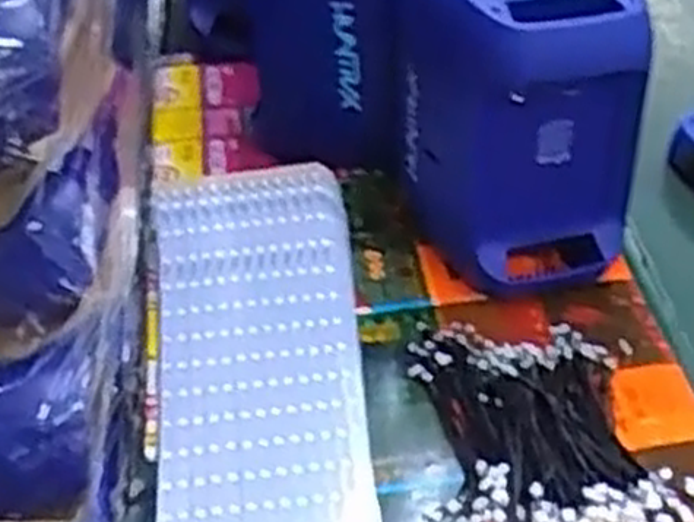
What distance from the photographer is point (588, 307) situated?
0.848 metres

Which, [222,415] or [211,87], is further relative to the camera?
[211,87]

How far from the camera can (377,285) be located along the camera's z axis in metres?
0.891

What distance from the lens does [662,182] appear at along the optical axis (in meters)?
1.007

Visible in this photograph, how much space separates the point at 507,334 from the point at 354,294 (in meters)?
0.119

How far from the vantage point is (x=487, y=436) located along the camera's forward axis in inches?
29.69

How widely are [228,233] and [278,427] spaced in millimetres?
189

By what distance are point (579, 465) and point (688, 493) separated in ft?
0.243

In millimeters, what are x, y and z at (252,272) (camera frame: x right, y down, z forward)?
(-68, 9, 865)

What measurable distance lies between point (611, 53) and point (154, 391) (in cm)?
38.3

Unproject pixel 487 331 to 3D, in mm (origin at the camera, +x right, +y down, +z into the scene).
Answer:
(105, 52, 847)

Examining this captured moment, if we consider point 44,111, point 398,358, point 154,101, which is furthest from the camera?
point 154,101

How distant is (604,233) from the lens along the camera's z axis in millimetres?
829

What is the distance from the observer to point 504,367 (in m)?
0.788

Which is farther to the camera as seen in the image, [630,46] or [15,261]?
[630,46]

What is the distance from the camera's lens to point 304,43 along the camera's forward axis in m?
0.937

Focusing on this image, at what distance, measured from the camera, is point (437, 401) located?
0.786 meters

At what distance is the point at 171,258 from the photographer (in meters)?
0.877

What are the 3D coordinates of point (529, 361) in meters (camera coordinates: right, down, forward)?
(0.127, 0.071, 0.790)

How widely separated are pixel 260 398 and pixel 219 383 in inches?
1.16

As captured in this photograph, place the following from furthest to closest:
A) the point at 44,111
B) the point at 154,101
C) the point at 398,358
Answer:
the point at 154,101 > the point at 398,358 > the point at 44,111

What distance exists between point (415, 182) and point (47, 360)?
0.318 m

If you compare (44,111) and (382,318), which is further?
(382,318)
